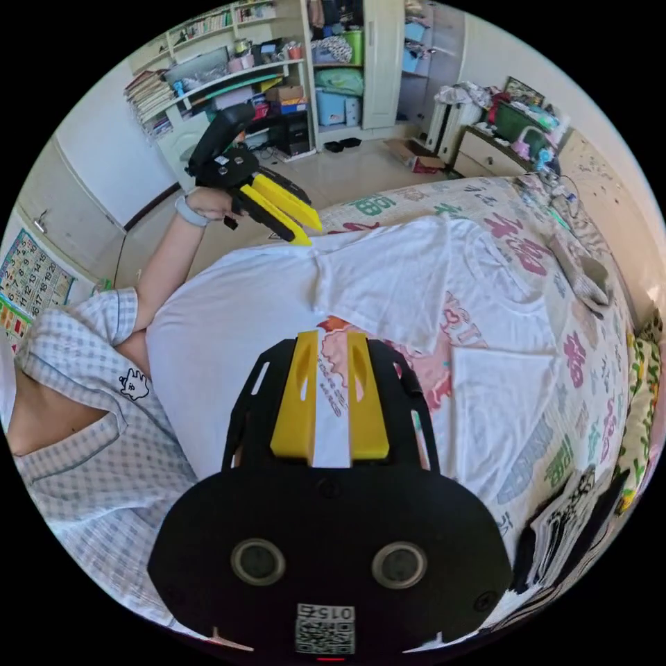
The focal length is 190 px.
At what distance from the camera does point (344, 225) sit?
11.95 inches

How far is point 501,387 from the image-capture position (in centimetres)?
21.0

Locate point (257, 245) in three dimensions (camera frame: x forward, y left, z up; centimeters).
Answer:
(29.2, 12.5, 15.5)

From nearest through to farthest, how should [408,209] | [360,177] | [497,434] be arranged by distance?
[497,434], [408,209], [360,177]

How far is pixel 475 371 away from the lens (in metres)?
0.220

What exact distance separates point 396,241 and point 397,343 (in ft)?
0.577

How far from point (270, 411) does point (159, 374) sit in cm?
29.5

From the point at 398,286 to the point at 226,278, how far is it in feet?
0.856

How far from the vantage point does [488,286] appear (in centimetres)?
25.6

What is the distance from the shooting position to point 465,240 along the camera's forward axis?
292 millimetres

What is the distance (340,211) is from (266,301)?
22.1 cm

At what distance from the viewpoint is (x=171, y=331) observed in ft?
0.788

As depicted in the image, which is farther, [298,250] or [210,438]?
[298,250]

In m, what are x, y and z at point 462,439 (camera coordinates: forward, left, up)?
(0.198, -0.167, -0.130)

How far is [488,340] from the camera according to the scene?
231 millimetres

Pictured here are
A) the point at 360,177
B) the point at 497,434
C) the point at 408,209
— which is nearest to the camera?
the point at 497,434

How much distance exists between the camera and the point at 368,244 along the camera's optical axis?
290 mm

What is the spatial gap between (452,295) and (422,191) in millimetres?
303

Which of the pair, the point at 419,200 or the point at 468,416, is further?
the point at 419,200

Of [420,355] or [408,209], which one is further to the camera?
[408,209]

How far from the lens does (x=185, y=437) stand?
20.7cm

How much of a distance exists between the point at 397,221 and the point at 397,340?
0.742 feet

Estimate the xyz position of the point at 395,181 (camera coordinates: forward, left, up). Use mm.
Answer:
(991, -412, 1022)
